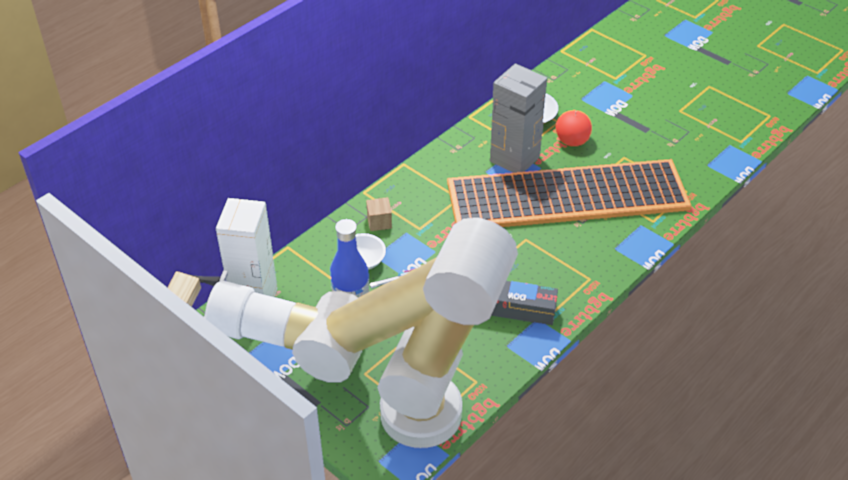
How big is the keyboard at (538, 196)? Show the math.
Physical span ≈ 43.2 cm
Opposite edges: (452, 204), (682, 185)
Apparent span = √((682 - 452)² + (204 - 185)²) = 231 px
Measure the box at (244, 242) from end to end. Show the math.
Physical span ≈ 14.7 cm
Opposite edges: (238, 200), (251, 287)
Apparent span = √((251 - 238)² + (287 - 200)²) = 88 px
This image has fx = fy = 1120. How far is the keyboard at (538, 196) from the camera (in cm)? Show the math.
Depth = focal length · physical span / apparent span = 1120 · 43.2 / 231 = 209.5 cm
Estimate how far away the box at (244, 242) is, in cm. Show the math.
Depth = focal length · physical span / apparent span = 1120 · 14.7 / 88 = 187.1 cm
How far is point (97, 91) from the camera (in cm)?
353.4
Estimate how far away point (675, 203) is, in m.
2.054
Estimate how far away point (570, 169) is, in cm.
212.0
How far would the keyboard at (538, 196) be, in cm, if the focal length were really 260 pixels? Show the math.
Depth = focal length · physical span / apparent span = 260 · 43.2 / 231 = 48.6 cm
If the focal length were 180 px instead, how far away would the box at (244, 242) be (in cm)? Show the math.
Depth = focal length · physical span / apparent span = 180 · 14.7 / 88 = 30.1 cm
